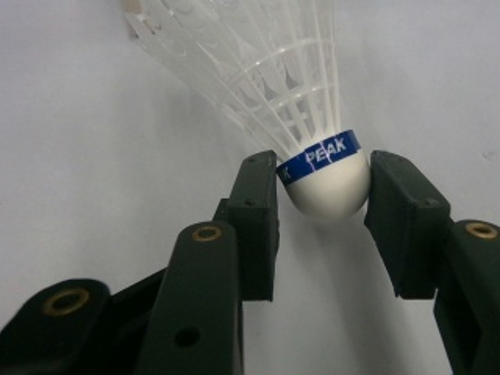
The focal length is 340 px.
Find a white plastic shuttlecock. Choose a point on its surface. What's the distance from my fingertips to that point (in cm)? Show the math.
Where the fingertips would meet: pixel (326, 207), depth ≈ 11.2 cm
White plastic shuttlecock: pixel (247, 49), depth ≈ 9.6 cm
Ahead = object depth − fingertip depth = 9.6 − 11.2 = -1.6 cm
Right of the fingertips ≈ -2.3 cm
Down from the fingertips ≈ -4.6 cm
Total distance = √(ahead² + right² + down²) = √((-1.6)² + (-2.3)² + (-4.6)²) = 5.4 cm
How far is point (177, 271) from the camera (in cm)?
6.3
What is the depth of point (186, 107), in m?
0.14
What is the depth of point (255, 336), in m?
0.11
